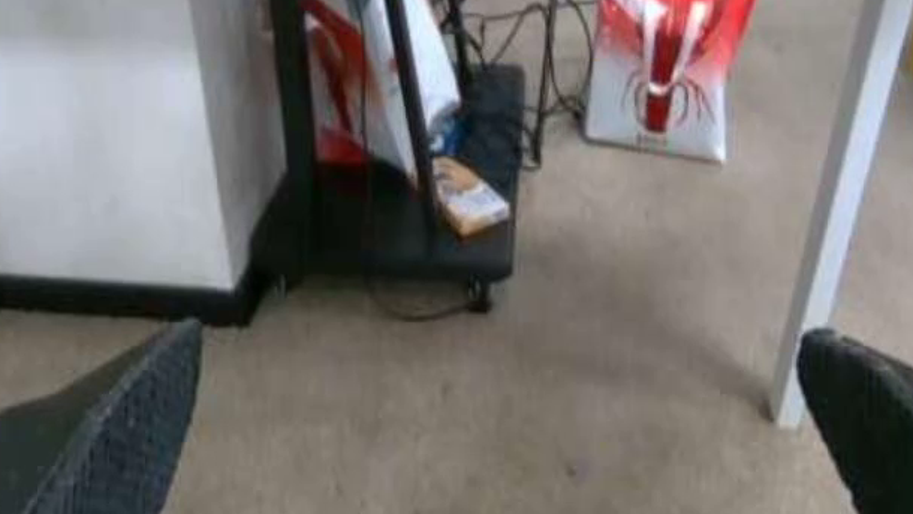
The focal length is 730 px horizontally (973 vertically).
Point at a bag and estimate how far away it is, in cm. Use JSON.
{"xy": [674, 8], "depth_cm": 140.4}
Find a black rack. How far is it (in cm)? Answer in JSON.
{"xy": [336, 218], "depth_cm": 119.9}
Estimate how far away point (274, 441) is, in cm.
96.0
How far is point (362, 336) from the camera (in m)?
1.110
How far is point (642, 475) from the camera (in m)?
0.907
